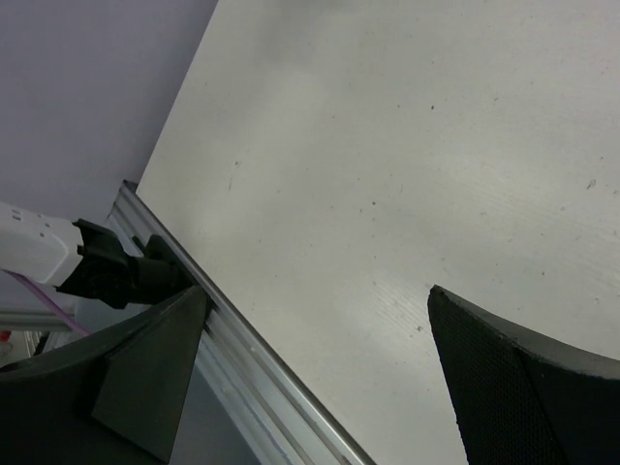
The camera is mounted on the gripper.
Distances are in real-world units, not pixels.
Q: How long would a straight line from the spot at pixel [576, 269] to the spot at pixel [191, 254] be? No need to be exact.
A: ~465 mm
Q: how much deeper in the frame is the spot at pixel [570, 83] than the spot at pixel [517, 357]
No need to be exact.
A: ~194 mm
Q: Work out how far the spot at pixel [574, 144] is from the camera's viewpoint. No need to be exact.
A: ~265 mm
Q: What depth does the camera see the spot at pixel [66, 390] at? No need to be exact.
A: ~67 mm
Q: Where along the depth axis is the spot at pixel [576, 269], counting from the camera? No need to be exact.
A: ~250 mm
